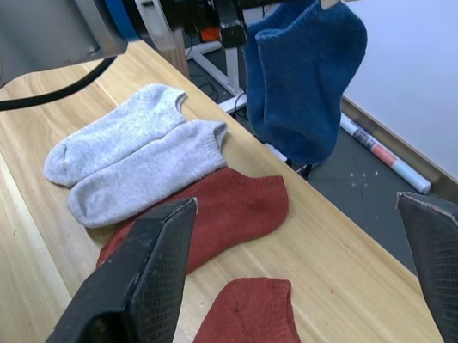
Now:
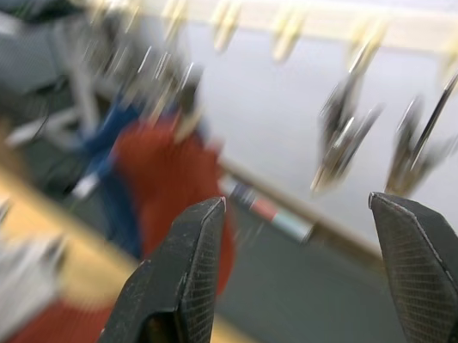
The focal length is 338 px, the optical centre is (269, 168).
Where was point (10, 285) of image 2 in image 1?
[188, 153]
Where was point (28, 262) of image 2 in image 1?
[200, 139]
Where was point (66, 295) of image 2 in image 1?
[226, 168]
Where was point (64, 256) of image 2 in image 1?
[225, 140]
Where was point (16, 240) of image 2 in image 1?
[192, 121]
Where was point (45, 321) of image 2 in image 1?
[211, 183]
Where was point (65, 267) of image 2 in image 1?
[226, 148]
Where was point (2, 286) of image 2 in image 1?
[183, 152]
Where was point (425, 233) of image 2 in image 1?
on the gripper
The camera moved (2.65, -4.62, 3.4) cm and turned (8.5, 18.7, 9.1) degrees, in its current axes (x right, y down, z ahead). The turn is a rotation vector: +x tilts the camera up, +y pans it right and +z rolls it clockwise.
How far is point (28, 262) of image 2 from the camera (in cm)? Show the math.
Match in image 1: (200, 139)
Lens distortion: small
Without the rotation = (200, 139) rotated by (-8.5, -18.7, -9.1) degrees = (72, 211)
Shift in y = 211 - 262 = -51 px
Pixels from centre = 211 - 168 = 43 px
Depth = (focal length * move down - pixels from centre * move ahead) / shift = (338 * (-4.62) - 43 * 3.4) / (-51) = (-1561.56 - 146.2) / (-51) = -1707.76 / (-51) = 33.5 cm
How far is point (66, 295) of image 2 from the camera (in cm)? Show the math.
Match in image 1: (226, 168)
Lens distortion: small
Without the rotation = (226, 168) rotated by (-8.5, -18.7, -9.1) degrees = (108, 239)
Shift in y = 239 - 295 = -56 px
Pixels from centre = 239 - 168 = 71 px
Depth = (focal length * move down - pixels from centre * move ahead) / shift = (338 * (-4.62) - 71 * 3.4) / (-56) = (-1561.56 - 241.4) / (-56) = -1802.96 / (-56) = 32.2 cm
